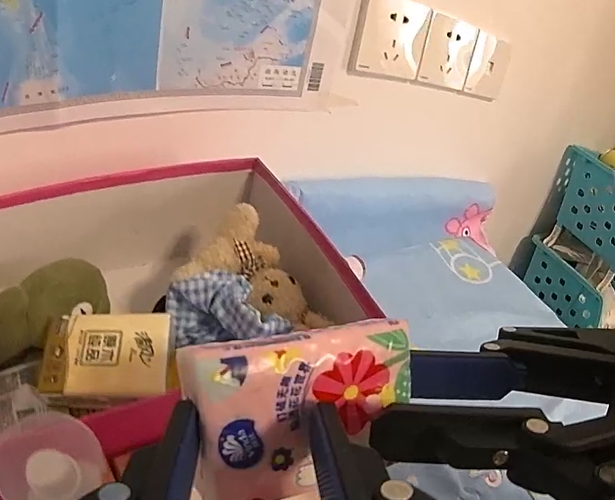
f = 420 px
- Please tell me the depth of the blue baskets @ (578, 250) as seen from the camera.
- 0.741 m
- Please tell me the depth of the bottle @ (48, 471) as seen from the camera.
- 0.104 m
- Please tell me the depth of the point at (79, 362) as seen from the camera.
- 0.190 m
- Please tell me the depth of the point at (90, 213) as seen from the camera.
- 0.273 m
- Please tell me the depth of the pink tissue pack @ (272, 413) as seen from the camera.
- 0.109 m
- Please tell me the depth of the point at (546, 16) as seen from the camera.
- 0.456 m
